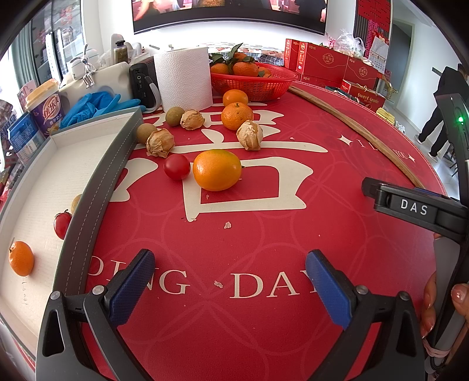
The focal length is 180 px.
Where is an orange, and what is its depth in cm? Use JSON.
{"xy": [217, 168], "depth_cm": 12.7}
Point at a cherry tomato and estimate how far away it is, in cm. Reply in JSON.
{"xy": [176, 167], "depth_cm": 14.4}
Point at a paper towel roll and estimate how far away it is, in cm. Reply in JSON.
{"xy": [183, 70], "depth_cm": 18.7}
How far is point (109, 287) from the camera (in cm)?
6.3
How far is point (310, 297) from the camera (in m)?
0.096
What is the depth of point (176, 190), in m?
0.149
